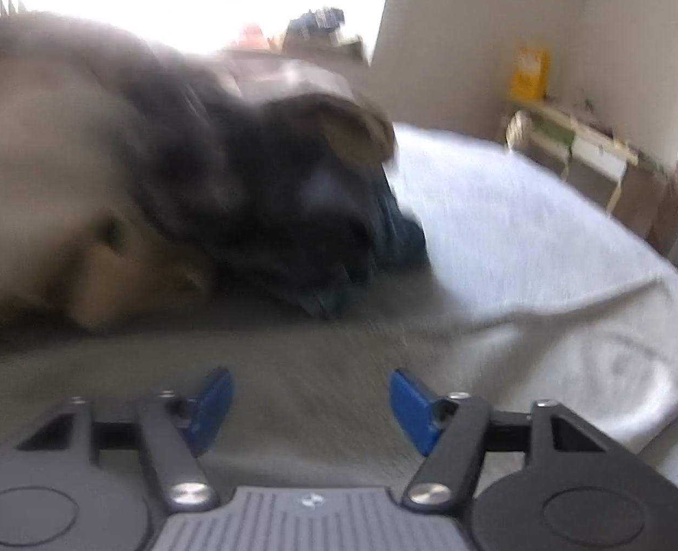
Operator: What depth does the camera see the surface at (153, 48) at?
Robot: Depth: 26.1 centimetres.
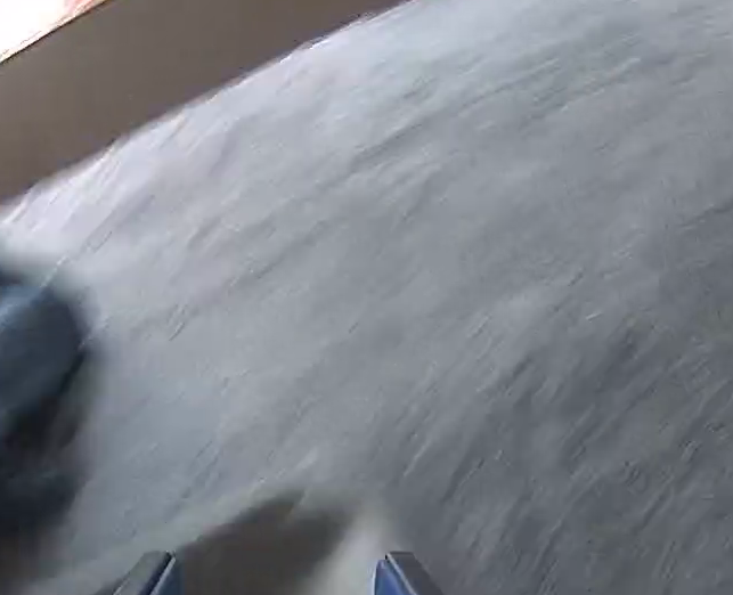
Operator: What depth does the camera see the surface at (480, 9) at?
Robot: Depth: 76.5 centimetres.
